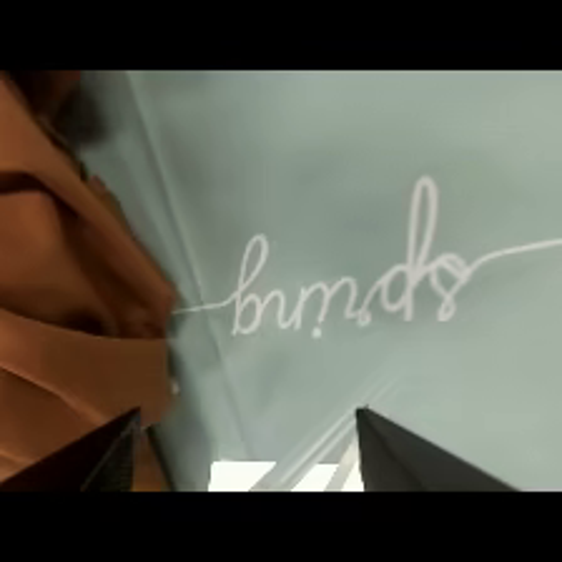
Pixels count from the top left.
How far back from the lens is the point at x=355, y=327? 21.2 centimetres.
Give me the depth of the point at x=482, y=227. 17.5 centimetres.
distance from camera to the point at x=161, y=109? 22.5 centimetres.
